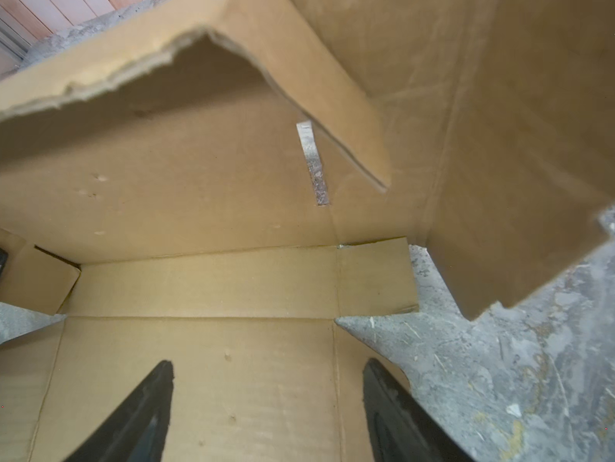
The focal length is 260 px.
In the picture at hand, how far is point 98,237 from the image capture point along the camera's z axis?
196 millimetres

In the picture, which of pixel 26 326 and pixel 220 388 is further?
pixel 26 326

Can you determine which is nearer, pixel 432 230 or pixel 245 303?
pixel 432 230

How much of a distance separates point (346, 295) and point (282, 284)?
0.05 metres

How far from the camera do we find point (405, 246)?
19.1cm

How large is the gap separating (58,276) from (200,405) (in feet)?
0.63

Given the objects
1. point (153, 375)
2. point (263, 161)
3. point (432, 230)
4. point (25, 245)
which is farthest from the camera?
point (25, 245)

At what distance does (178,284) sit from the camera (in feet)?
0.71

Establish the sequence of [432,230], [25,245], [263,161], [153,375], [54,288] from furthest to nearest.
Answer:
[54,288], [25,245], [432,230], [263,161], [153,375]

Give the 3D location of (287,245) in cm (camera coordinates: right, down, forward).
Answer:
(-1.8, 1.0, 20.5)

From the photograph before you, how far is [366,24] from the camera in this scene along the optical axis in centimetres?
7.6

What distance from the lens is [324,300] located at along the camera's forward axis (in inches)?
7.49

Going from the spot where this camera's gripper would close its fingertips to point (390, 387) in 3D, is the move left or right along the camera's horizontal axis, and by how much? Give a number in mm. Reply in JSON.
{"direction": "right", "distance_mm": 40}

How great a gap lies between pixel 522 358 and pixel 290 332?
0.13m

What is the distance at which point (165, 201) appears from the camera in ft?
0.51

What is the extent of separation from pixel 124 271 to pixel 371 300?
0.23m

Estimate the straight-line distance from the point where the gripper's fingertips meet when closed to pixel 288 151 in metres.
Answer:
0.09

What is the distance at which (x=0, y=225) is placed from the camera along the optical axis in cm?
17.7

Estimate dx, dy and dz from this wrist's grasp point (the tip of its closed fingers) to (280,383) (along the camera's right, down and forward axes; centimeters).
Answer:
(-0.3, 4.9, 8.5)

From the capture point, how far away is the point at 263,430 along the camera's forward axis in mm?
172

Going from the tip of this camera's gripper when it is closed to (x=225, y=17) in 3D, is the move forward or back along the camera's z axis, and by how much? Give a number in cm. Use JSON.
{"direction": "back", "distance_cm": 4.4}

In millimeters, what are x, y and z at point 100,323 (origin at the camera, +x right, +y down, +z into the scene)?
(-197, 83, 220)

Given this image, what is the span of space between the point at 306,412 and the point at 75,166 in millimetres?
197

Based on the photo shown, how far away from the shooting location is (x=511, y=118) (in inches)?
3.36

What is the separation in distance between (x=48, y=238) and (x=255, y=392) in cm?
21.8

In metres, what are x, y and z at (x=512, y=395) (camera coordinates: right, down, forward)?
(0.108, 0.082, 0.161)
